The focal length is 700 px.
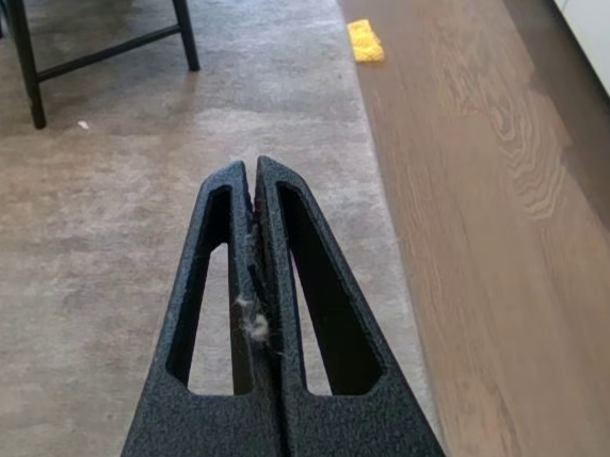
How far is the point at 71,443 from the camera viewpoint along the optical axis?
108.9 centimetres

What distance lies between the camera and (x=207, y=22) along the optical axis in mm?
1760

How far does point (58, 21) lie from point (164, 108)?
450 mm

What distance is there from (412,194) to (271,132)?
0.333 metres

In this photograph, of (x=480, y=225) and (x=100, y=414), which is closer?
(x=100, y=414)

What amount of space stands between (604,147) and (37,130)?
123.8 cm

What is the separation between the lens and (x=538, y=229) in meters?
1.435

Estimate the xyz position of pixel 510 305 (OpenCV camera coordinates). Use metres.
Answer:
(0.361, 0.139, 1.323)

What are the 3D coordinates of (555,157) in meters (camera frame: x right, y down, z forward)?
(0.517, -0.151, 1.561)

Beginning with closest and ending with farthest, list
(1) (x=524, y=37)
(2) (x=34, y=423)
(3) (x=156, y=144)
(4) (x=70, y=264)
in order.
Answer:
(2) (x=34, y=423), (4) (x=70, y=264), (3) (x=156, y=144), (1) (x=524, y=37)

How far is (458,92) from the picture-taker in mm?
1666

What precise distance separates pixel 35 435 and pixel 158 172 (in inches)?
23.59

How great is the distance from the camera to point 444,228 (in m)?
1.422

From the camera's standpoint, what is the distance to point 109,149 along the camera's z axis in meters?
1.479

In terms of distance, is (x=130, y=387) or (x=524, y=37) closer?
(x=130, y=387)

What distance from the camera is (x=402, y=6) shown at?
1857mm

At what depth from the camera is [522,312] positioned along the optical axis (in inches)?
51.80

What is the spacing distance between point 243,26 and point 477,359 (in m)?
1.010

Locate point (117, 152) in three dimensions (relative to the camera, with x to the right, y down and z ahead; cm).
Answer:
(-41.3, -16.5, 147.2)

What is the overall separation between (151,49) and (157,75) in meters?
0.095

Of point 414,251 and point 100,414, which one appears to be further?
point 414,251

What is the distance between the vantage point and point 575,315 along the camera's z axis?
4.338 feet

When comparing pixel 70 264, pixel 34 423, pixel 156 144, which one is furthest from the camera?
pixel 156 144
